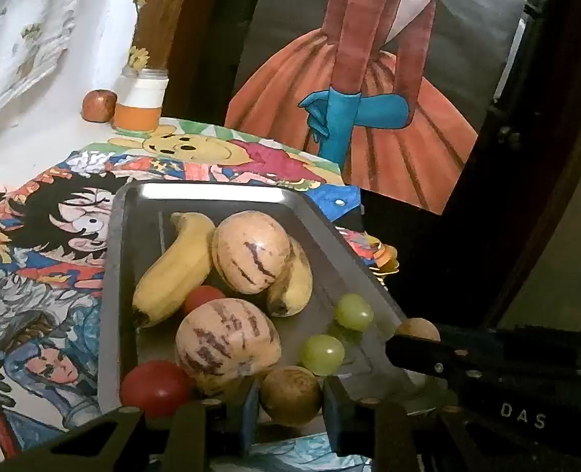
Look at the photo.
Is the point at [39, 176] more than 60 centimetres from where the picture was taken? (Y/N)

N

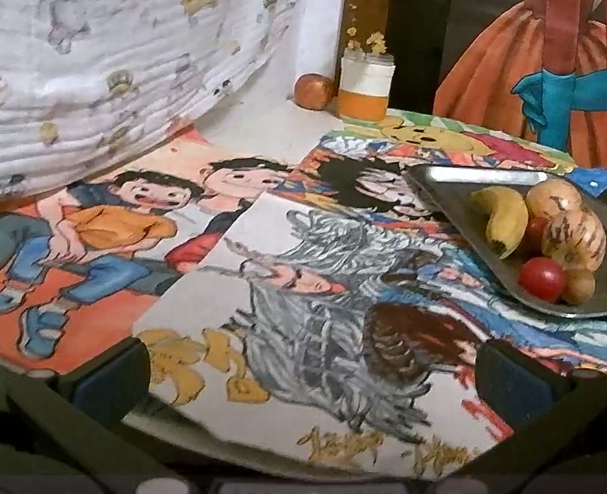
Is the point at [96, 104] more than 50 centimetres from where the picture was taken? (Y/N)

N

